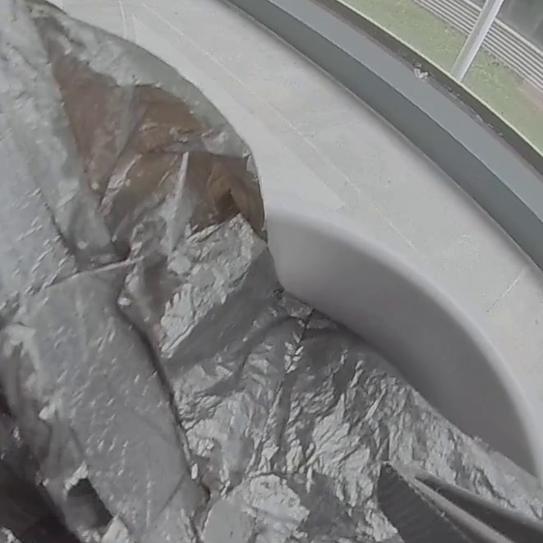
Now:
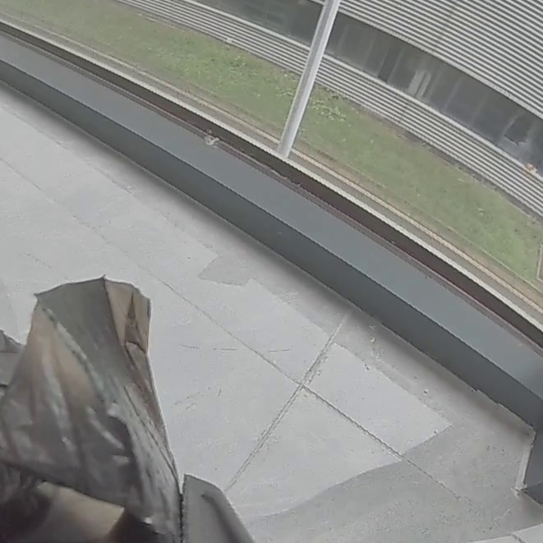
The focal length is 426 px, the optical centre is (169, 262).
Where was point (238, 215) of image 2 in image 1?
[440, 151]
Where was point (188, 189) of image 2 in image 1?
[392, 117]
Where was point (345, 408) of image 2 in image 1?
[513, 354]
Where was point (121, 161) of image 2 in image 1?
[326, 79]
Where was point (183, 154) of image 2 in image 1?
[394, 82]
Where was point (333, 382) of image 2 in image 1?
[506, 328]
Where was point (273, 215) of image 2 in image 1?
[476, 158]
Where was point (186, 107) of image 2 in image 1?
[398, 38]
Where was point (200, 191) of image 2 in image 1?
[405, 121]
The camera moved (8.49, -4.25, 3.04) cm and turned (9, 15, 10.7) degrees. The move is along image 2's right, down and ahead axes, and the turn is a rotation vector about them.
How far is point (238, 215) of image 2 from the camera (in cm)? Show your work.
Same point in image 1: (440, 151)
Lens distortion: too large to triangulate
Depth ~ 47.2 cm
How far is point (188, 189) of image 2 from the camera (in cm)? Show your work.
Same point in image 1: (392, 117)
Lens distortion: too large to triangulate
Depth ~ 50.2 cm
